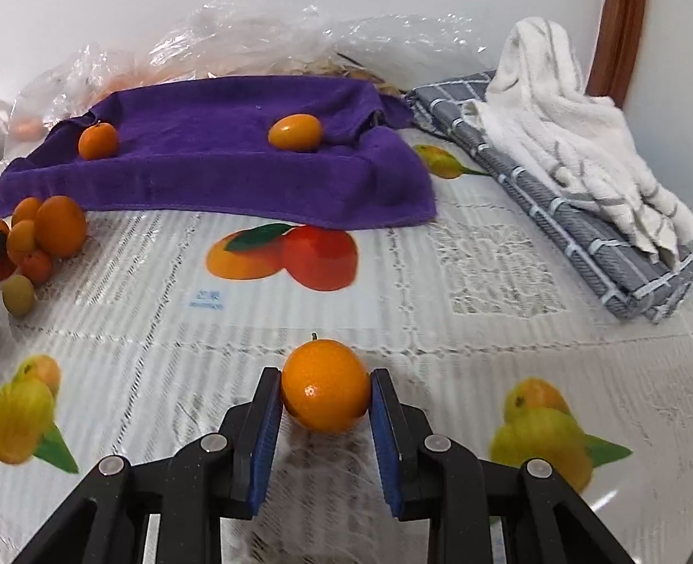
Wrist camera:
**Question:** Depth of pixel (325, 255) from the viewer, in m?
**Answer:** About 0.187 metres.

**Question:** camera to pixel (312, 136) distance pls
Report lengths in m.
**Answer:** About 0.244 metres.

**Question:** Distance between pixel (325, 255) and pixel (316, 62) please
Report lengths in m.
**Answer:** About 0.284 metres.

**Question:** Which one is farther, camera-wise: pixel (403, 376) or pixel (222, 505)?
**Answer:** Pixel (403, 376).

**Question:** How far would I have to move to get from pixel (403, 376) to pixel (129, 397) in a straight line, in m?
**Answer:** About 0.119 metres.

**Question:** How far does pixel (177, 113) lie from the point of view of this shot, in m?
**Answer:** About 0.324 metres.

